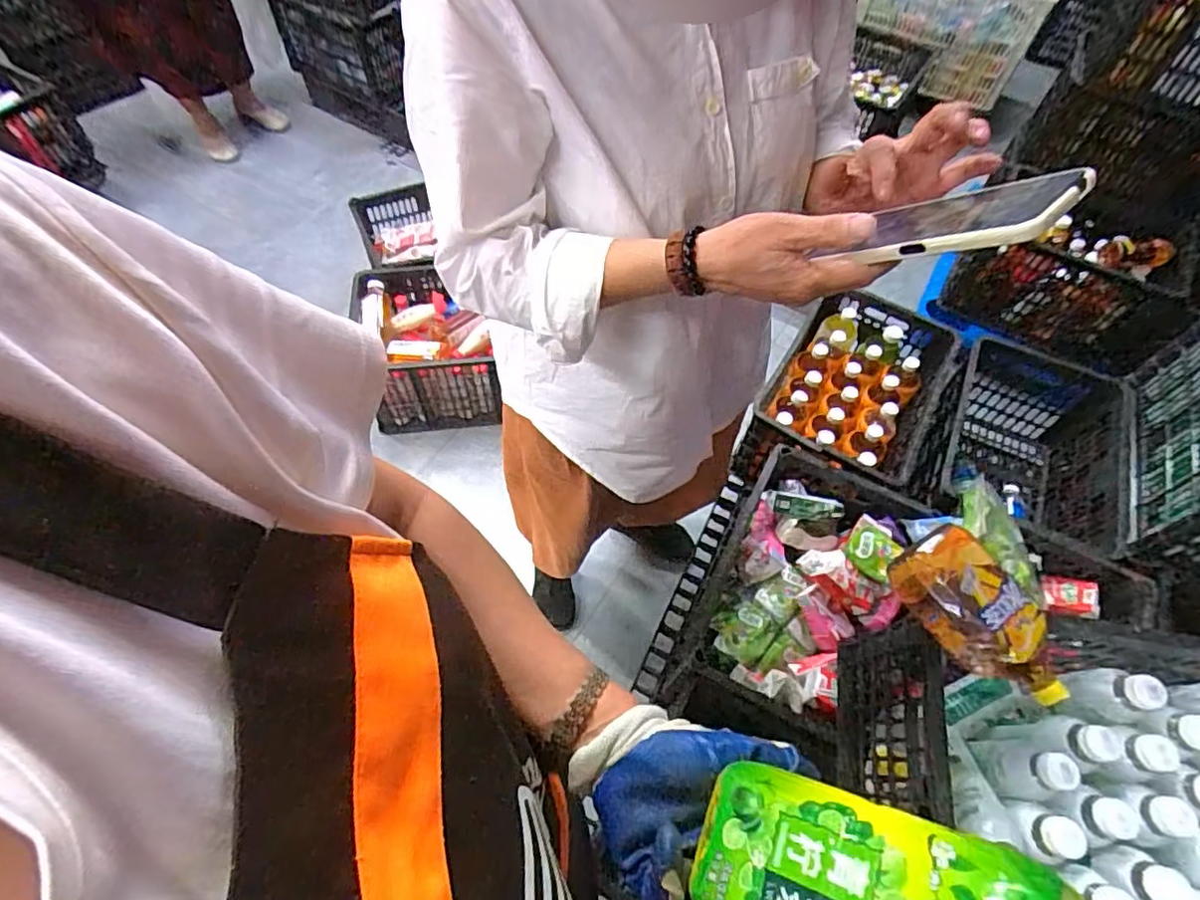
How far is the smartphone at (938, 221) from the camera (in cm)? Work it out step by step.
Edge pixels: (811, 254), (1091, 191)
Actual span across the line of sight ≈ 18.8 cm
Span in the image = √((1091 − 811)² + (254 − 191)²) = 287 px
Focal length ≈ 600 px
Depth = focal length × actual span / span in the image = 600 × 18.8 / 287 = 39.3 cm
